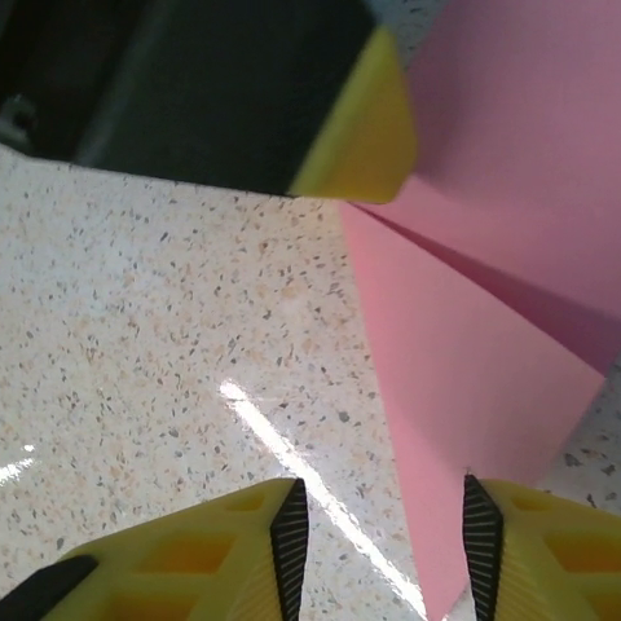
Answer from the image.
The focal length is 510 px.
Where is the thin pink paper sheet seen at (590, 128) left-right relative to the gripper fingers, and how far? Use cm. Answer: 6.1 cm to the right
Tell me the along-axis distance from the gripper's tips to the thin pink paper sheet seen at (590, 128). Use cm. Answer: 9.1 cm
